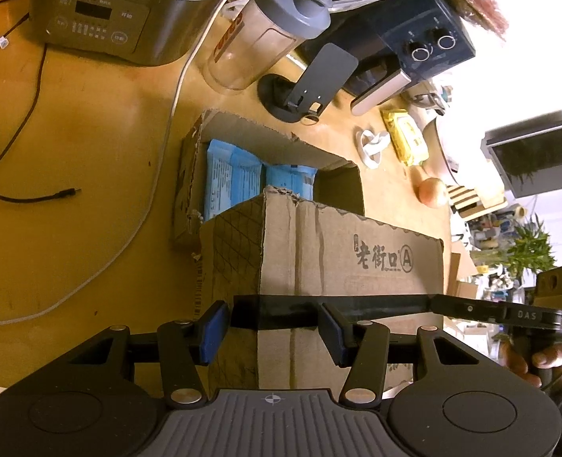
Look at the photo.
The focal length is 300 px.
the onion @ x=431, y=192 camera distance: 622 millimetres.
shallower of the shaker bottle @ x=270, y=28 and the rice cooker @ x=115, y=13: The rice cooker.
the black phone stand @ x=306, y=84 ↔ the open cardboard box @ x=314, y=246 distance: 290 millimetres.
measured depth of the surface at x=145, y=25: 205 millimetres.
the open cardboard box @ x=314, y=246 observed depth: 152 millimetres.
